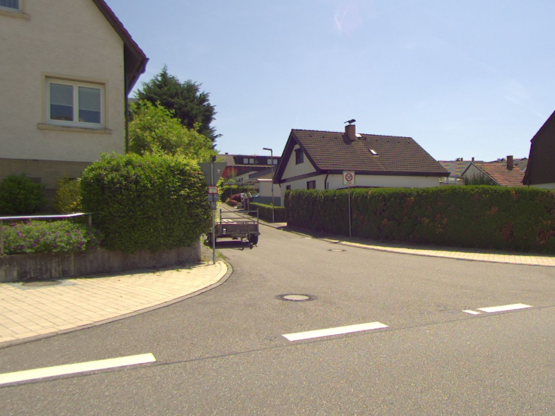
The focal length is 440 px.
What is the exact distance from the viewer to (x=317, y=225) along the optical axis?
24328 millimetres

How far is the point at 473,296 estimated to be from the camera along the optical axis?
764 centimetres

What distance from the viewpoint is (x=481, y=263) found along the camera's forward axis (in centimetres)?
1199

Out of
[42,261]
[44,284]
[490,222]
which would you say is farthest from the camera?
[490,222]

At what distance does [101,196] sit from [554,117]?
2838 cm

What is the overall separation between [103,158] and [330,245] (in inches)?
371

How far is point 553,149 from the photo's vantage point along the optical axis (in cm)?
2752

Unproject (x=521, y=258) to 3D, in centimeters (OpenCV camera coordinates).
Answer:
(765, 152, 1329)

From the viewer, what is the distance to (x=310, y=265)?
11.6 meters

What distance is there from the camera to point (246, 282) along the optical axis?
8894 millimetres

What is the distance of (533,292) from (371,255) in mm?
6208

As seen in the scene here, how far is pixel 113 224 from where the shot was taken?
9.99 metres

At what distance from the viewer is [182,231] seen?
38.2 ft

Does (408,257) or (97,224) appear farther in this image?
(408,257)

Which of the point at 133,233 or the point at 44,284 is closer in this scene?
the point at 44,284

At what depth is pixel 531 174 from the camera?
29.1 meters

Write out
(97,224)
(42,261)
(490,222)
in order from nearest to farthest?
(42,261) < (97,224) < (490,222)

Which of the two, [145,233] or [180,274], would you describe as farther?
[145,233]

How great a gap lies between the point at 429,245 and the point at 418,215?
149 cm

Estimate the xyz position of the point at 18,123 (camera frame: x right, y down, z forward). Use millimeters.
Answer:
(-6820, -2143, 11993)

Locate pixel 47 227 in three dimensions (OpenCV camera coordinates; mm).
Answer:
(-4641, 388, 9139)

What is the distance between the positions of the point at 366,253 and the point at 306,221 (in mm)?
10628

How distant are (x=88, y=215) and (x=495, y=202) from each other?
45.4 ft
